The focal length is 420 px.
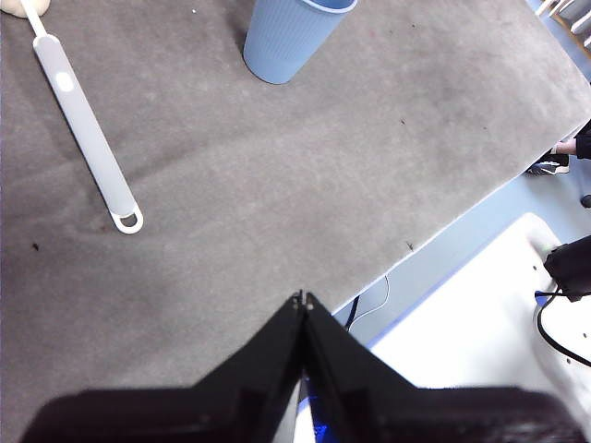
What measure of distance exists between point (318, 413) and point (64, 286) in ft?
0.78

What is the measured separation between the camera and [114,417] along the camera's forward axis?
0.05 metres

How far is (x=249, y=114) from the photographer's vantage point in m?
0.40

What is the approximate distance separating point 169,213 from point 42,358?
4.98 inches

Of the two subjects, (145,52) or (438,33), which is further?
(438,33)

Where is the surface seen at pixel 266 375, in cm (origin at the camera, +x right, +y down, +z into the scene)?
(-0.7, 3.0, 8.3)

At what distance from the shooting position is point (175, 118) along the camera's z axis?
364 millimetres

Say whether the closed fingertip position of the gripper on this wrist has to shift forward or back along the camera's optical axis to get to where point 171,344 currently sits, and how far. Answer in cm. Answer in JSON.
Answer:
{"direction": "forward", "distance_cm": 15.7}

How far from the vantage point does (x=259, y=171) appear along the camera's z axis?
38.0 centimetres

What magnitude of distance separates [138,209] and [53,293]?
7.8 cm

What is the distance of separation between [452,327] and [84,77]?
40.4 centimetres

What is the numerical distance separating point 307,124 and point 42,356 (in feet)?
0.99

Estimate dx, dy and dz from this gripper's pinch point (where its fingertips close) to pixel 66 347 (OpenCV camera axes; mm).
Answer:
(-147, 51, 130)

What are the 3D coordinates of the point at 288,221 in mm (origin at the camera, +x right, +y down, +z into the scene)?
(-12, 0, 371)

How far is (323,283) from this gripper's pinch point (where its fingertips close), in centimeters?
23.1

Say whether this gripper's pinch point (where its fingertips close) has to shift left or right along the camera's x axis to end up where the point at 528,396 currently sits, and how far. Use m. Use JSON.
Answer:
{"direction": "right", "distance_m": 0.030}

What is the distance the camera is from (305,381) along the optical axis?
0.12 metres

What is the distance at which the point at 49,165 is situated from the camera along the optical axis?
30.2 centimetres

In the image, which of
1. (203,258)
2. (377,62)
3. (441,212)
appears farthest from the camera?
(377,62)

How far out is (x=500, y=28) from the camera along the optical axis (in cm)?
70.5

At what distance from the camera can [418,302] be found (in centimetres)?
42.5

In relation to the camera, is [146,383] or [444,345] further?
[444,345]

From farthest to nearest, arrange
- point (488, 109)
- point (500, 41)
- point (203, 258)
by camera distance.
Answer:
point (500, 41) > point (488, 109) > point (203, 258)

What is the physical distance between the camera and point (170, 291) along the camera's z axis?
0.995 feet

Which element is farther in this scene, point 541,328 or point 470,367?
point 541,328

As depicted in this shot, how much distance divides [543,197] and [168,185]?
2.09 meters

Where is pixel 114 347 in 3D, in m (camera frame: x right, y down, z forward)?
(-0.122, 0.082, 0.274)
